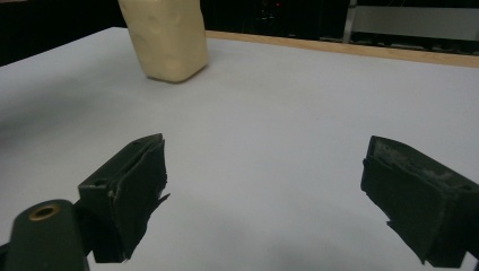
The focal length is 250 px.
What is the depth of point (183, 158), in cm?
23.1
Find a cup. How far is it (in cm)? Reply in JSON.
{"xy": [167, 38], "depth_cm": 30.5}
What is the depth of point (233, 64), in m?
0.384
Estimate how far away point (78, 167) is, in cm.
23.3
